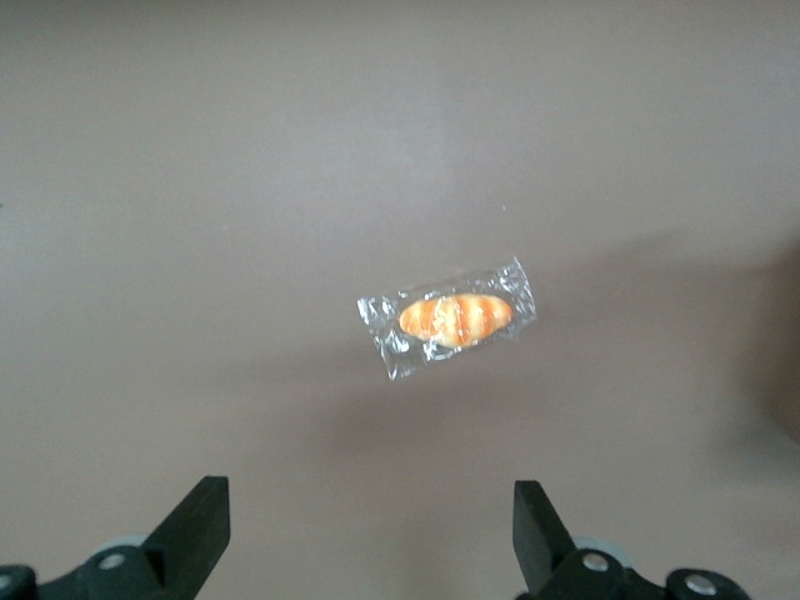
The sideways correction needed to align the end effector with the wrapped roll at x=450, y=319 is 0.071 m right.
The axial distance from the jaws to the wrapped roll at x=450, y=319 is 0.414 m.
